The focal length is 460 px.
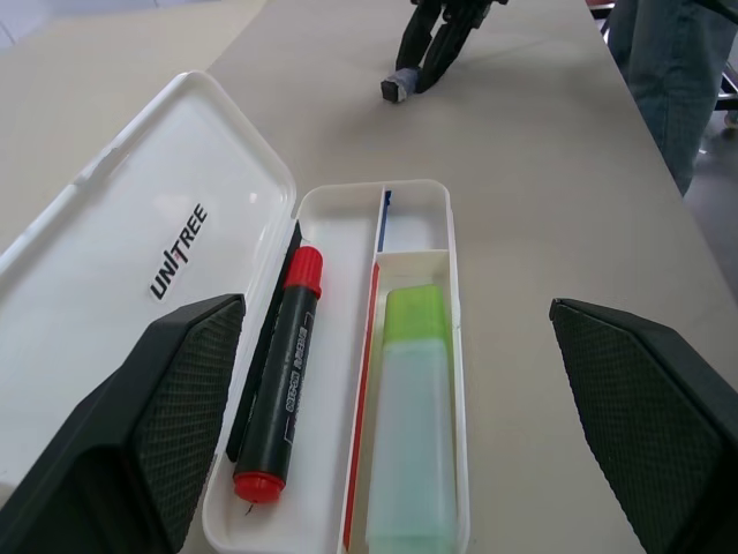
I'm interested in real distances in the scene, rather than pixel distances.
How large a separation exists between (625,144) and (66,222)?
0.298 m

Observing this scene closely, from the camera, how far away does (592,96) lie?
32.2 cm

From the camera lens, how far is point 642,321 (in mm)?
79

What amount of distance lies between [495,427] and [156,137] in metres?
0.177

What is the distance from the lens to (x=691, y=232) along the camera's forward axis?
0.738ft

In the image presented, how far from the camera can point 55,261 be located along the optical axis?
13.6 centimetres

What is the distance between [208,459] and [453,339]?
0.390 feet

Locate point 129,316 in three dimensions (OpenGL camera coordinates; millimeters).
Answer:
(-81, -13, -152)

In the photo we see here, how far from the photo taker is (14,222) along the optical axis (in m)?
0.293

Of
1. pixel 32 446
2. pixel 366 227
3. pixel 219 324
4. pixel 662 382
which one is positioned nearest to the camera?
pixel 662 382

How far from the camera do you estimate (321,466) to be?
0.168 metres

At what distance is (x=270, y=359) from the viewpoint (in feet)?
0.597

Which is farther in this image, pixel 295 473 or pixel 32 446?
pixel 295 473

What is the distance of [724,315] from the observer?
0.189 metres

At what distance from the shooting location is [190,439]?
0.232 feet

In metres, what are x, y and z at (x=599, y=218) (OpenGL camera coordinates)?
(0.122, 0.032, -0.239)

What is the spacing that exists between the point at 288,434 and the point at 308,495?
0.023m

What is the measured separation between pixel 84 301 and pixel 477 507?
0.146 m

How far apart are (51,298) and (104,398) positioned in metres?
0.091

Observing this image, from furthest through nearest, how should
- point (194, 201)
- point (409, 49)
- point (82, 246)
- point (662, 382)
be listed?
1. point (409, 49)
2. point (194, 201)
3. point (82, 246)
4. point (662, 382)

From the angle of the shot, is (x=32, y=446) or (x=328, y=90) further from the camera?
(x=328, y=90)

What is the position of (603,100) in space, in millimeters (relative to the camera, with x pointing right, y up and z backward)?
(165, 125, -316)
